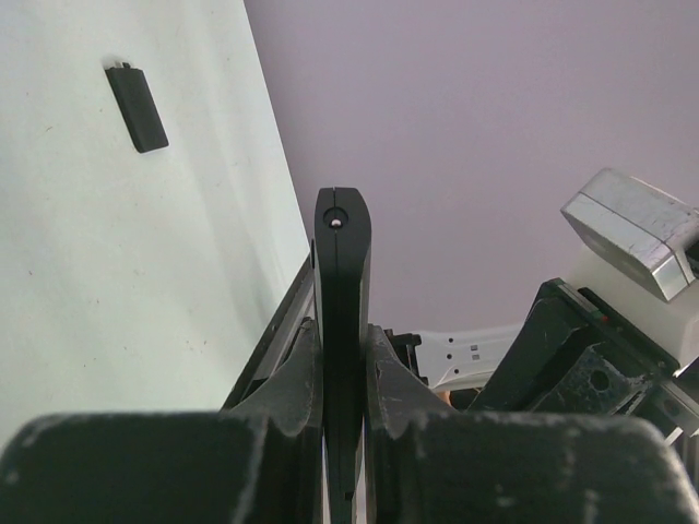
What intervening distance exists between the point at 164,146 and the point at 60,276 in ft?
0.48

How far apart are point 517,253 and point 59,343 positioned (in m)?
0.71

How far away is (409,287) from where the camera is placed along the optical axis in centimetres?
80.9

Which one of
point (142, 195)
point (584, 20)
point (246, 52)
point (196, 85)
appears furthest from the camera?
point (584, 20)

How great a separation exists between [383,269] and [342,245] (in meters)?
0.71

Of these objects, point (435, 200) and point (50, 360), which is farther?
point (435, 200)

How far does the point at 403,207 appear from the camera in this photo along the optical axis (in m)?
0.75

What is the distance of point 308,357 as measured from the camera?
0.350 feet

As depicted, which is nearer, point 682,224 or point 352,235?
point 352,235

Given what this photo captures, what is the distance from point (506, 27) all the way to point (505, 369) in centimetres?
60.4

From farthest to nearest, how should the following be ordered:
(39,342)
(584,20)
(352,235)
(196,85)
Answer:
(584,20)
(196,85)
(39,342)
(352,235)

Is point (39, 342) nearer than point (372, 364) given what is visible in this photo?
No

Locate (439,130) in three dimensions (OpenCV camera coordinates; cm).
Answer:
(14.0, -22.0, 69.2)

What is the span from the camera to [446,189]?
2.391 ft

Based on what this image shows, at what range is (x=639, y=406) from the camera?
0.574ft

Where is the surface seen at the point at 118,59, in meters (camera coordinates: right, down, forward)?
(-0.160, -0.140, 0.287)

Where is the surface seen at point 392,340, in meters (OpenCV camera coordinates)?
(0.043, 0.081, 0.468)

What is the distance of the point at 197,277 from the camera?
346mm

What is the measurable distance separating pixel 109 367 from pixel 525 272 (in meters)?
0.71

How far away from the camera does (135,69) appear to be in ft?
0.98

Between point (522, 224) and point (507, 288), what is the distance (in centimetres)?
12.6

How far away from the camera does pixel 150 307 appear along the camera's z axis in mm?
278

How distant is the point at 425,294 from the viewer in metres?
0.81
